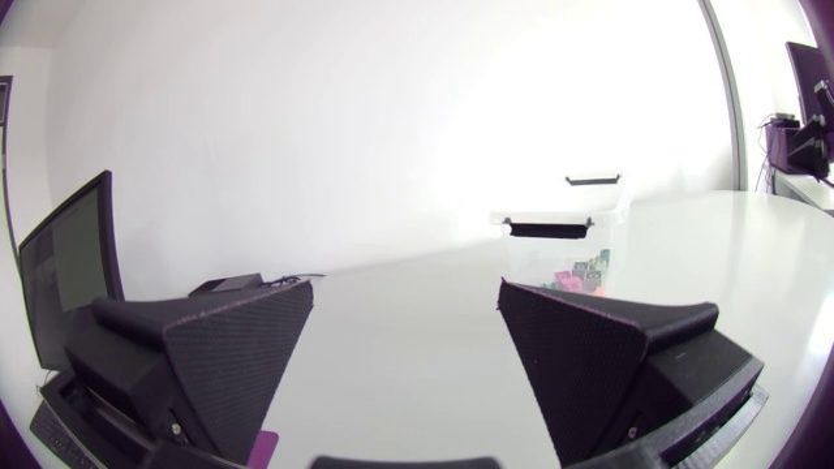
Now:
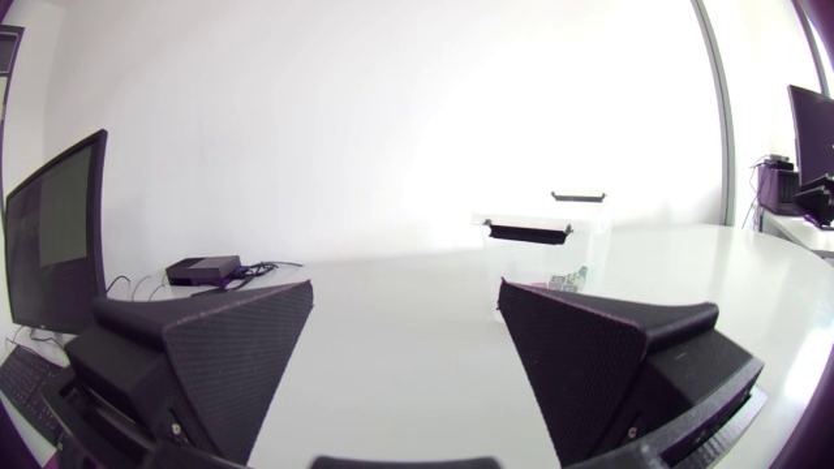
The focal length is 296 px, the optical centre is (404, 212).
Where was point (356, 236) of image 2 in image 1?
[375, 240]
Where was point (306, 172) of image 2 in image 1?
[318, 182]
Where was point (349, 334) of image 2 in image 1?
[381, 342]
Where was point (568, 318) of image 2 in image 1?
on the gripper
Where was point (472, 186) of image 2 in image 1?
[485, 178]
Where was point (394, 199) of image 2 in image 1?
[409, 199]
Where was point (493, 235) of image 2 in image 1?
[513, 233]
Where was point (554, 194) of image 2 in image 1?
[568, 180]
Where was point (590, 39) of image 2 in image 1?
[587, 15]
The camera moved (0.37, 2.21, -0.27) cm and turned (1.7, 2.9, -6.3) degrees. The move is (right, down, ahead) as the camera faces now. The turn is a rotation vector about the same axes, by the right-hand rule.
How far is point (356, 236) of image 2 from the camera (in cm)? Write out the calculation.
In image 1: (375, 240)
Lens distortion: small
Corrected for the turn = (375, 240) rotated by (-1.7, -2.9, 6.3) degrees = (356, 245)
Parallax in y = 245 - 236 = 9 px, too small to triangulate
Depth by eye ≈ 80.6 cm
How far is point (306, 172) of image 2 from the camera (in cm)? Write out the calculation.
In image 1: (318, 182)
Lens distortion: small
Corrected for the turn = (318, 182) rotated by (-1.7, -2.9, 6.3) degrees = (305, 180)
Parallax in y = 180 - 172 = 8 px, too small to triangulate
Depth by eye ≈ 77.1 cm
